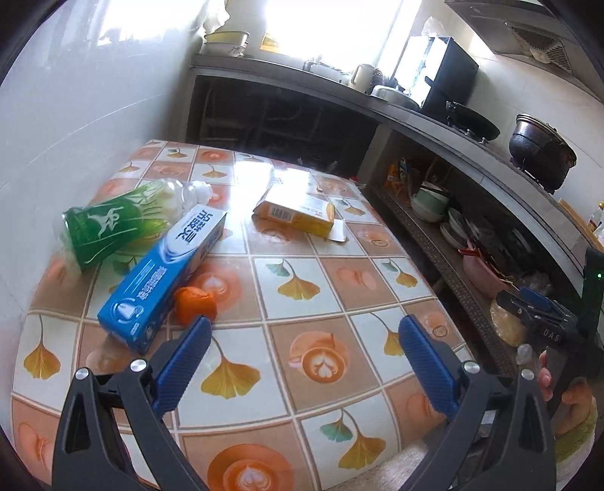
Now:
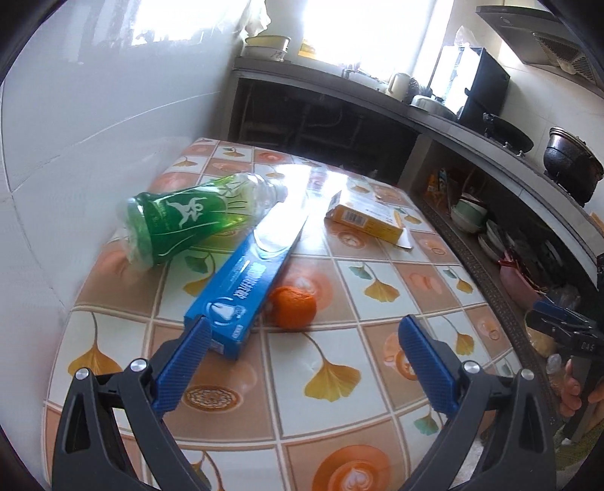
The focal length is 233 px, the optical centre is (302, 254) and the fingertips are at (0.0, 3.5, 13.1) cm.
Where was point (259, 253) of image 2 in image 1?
[167, 255]
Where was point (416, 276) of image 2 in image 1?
[346, 271]
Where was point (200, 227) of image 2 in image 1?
[118, 235]
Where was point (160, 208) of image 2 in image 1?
[81, 221]
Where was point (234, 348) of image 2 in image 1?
[134, 344]
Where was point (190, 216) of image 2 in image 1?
[107, 226]
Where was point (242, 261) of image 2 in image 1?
[149, 264]
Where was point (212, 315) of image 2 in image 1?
[117, 314]
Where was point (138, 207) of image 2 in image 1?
[65, 222]
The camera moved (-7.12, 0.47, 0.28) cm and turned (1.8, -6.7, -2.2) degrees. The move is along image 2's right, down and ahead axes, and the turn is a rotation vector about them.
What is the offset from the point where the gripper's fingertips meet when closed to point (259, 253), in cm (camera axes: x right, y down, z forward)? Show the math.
In image 1: (167, 255)
Lens distortion: too large to triangulate
Estimated depth: about 21.7 cm
Right of the camera = (x - centre x) * depth / focal length = (259 - 302) * 21.7 / 233 = -4.0 cm
Down from the camera = (y - centre y) * depth / focal length = (253 - 254) * 21.7 / 233 = -0.1 cm
From the fingertips = (right, down, depth) - fingertips = (-4.0, -0.1, 21.7) - (0.0, 3.5, 13.1) = (-4.0, -3.6, 8.6) cm
Between the fingers? no
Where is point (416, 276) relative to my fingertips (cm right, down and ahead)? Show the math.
In image 1: (346, 271)
Lens distortion: too large to triangulate
Estimated depth: about 31.7 cm
Right of the camera: about 17.2 cm
Down from the camera: about 3.2 cm
From the fingertips = (right, down, depth) - fingertips = (17.2, 3.2, 31.7) - (0.0, 3.5, 13.1) = (17.2, -0.3, 18.6) cm
Between the fingers? no
